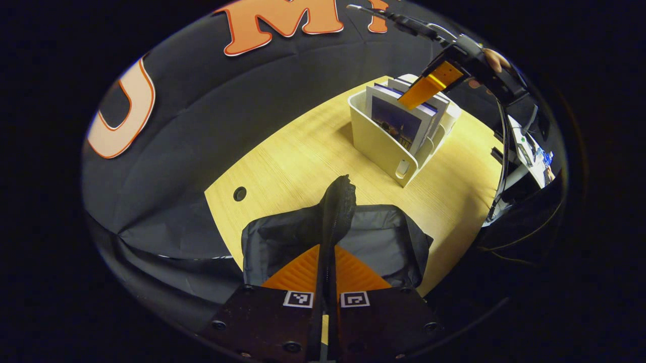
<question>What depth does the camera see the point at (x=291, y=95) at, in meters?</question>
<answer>0.463 meters</answer>
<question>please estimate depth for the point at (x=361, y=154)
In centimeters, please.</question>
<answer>48.9 centimeters</answer>
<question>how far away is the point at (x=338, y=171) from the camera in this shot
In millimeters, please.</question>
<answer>474 millimeters</answer>
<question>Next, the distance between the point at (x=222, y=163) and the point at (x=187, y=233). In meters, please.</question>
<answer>0.387 meters</answer>
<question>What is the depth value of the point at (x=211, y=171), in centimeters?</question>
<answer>49.4 centimeters</answer>
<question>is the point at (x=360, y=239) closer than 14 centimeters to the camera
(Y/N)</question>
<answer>N</answer>
